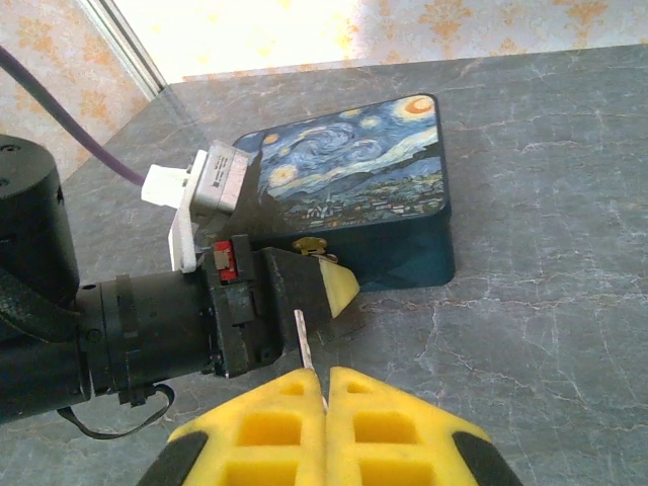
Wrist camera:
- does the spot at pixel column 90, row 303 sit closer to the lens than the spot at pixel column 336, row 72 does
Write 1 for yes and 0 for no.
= 1
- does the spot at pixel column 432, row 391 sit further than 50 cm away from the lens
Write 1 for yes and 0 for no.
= 0
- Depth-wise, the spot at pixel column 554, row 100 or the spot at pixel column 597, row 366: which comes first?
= spot at pixel column 597, row 366
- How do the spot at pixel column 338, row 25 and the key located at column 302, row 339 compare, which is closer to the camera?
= key located at column 302, row 339
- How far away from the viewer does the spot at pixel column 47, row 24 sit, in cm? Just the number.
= 62.6
